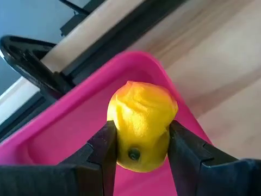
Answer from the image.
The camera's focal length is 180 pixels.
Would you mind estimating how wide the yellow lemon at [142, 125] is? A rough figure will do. I'd put it at 4 centimeters.
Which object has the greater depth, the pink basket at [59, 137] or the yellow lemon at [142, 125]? Probably the pink basket.
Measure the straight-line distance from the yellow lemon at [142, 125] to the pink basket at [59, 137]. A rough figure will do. Roughly 13 centimeters in a straight line.
